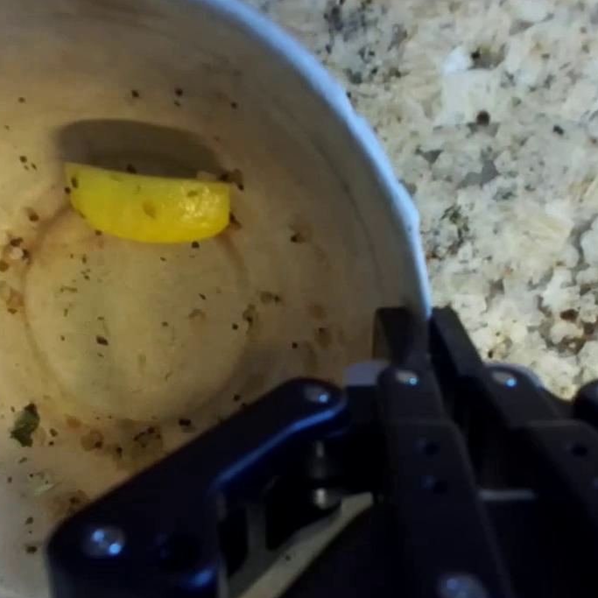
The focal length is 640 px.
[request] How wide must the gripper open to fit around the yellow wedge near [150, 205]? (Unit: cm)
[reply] 2.2
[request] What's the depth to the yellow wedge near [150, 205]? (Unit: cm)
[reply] 20.0
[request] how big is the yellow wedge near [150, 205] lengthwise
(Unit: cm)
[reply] 5.2
